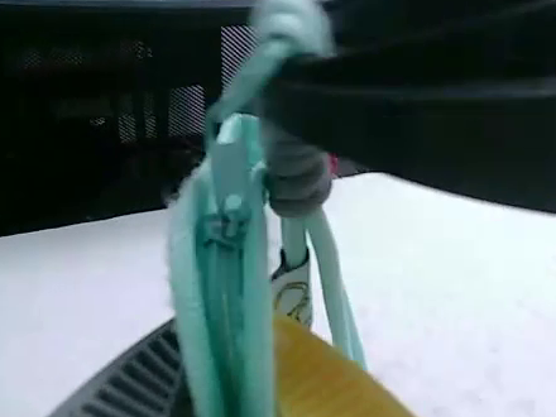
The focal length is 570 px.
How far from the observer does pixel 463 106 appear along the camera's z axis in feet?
0.234

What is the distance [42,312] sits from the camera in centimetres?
36.8

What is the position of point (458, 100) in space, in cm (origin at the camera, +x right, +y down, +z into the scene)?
(2.2, -1.3, 7.1)

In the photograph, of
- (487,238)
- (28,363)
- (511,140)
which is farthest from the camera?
(487,238)

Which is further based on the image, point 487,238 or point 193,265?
point 487,238

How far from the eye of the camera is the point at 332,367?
0.351ft

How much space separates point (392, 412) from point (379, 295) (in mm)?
331

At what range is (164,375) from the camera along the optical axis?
10.1 cm

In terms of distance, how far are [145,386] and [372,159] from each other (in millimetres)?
55

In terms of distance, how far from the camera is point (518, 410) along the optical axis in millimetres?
349

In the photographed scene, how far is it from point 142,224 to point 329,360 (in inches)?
14.52

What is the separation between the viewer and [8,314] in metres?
0.364

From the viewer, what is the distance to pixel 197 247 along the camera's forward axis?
4.19 inches

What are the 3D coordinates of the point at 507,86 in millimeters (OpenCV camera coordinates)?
(28, -15, 72)

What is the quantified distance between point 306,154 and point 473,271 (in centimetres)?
37.2

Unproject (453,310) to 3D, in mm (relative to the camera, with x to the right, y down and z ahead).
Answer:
(123, 72, 416)

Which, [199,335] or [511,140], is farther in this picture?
[199,335]

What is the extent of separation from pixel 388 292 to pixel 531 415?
117 mm

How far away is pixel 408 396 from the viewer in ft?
1.138

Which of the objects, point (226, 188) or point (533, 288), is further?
point (533, 288)

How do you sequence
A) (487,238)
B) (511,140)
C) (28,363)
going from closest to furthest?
(511,140) → (28,363) → (487,238)

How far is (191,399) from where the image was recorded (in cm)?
10.1
